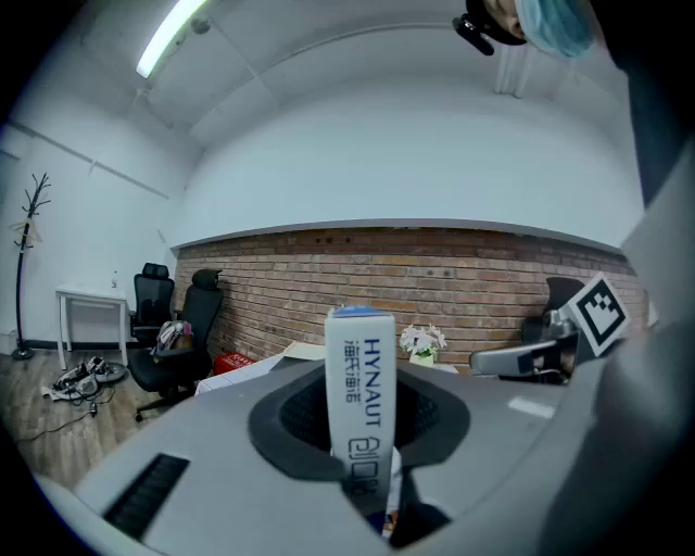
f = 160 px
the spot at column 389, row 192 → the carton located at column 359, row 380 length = 83.9 cm
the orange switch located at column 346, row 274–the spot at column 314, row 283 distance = No orange switch in view
